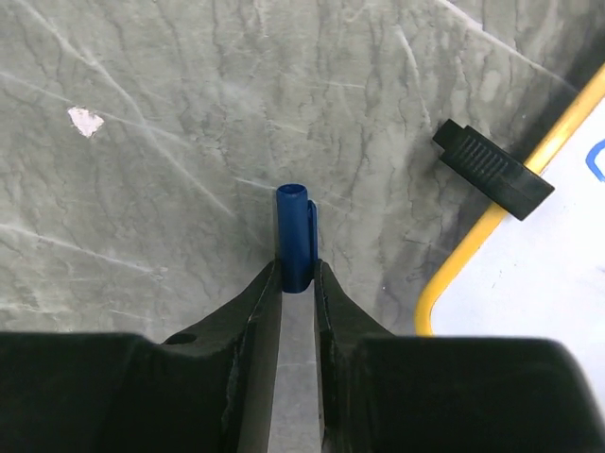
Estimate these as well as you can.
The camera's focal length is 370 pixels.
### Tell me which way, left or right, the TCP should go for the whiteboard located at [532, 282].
right

